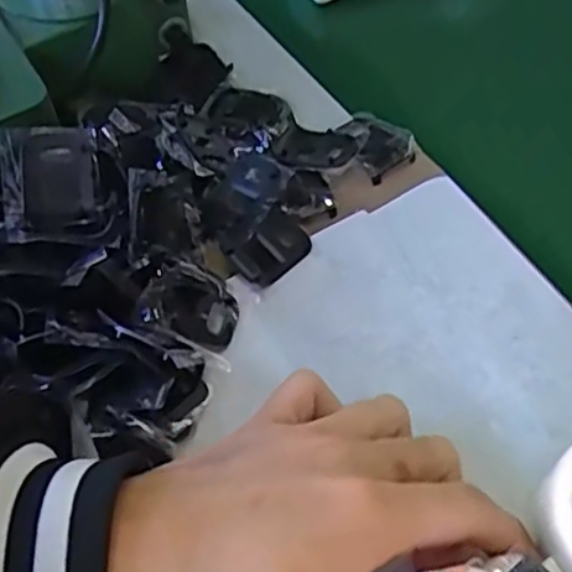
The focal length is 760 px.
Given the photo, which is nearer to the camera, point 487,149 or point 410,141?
point 410,141

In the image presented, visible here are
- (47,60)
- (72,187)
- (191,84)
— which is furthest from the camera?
(191,84)

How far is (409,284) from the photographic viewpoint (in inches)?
13.57

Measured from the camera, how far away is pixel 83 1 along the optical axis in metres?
0.37

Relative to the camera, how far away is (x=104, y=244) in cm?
31.0

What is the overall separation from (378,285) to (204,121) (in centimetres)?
13.0

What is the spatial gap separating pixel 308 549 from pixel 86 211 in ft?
0.57

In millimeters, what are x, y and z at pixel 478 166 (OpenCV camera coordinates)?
(159, -99, 626)

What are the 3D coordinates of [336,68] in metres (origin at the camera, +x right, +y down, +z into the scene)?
(0.035, -0.151, 0.521)

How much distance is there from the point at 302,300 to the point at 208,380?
0.06 metres

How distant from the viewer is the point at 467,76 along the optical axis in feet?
1.86

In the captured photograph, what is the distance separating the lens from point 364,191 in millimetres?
383

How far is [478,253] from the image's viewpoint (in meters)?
0.35

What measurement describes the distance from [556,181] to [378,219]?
0.33 m

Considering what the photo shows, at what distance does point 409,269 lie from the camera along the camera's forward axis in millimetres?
349

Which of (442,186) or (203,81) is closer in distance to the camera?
(442,186)

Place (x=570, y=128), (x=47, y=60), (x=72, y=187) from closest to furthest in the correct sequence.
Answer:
1. (x=72, y=187)
2. (x=47, y=60)
3. (x=570, y=128)

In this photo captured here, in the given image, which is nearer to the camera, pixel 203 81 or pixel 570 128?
pixel 203 81

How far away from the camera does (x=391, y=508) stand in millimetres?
233

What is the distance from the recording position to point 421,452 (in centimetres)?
27.1

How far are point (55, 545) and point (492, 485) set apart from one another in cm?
16.5

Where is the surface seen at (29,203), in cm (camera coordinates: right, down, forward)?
(-10.8, -3.4, 31.4)
